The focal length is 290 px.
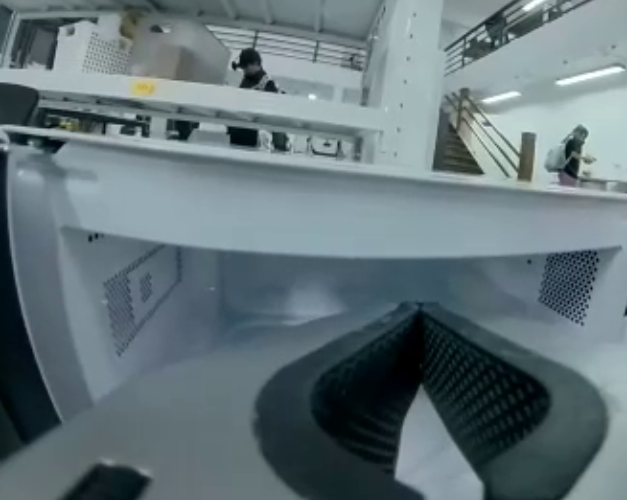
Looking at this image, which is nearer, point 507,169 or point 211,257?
point 211,257

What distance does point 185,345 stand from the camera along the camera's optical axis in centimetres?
29.8

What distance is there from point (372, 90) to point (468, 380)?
1.09m

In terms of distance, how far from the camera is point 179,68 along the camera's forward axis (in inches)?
31.08

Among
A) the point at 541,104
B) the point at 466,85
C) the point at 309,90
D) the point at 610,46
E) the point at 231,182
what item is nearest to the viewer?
the point at 231,182

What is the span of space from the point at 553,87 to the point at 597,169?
172.4 centimetres

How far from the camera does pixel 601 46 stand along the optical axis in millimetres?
1789

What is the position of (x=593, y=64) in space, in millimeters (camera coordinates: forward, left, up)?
(2134, -3710, 2403)

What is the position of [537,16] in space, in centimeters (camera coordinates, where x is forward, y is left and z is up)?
(237.9, -305.3, 330.8)

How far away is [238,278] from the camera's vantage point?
38.5 cm

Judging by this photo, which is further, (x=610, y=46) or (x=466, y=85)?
(x=466, y=85)

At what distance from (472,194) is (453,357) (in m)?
0.06

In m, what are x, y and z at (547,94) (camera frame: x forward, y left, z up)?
(3.250, -3.796, 2.469)

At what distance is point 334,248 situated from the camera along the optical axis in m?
0.10

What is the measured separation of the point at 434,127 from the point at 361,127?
8.967 ft

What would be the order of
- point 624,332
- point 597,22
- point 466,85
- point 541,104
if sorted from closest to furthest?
point 624,332 < point 597,22 < point 541,104 < point 466,85

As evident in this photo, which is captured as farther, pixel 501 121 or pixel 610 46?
pixel 501 121

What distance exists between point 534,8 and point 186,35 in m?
4.81

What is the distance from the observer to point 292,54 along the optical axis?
16.328ft

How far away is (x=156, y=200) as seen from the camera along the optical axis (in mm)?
96

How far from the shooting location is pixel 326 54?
4919mm

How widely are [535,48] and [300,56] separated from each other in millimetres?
4333

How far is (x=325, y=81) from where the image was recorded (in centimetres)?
506.0
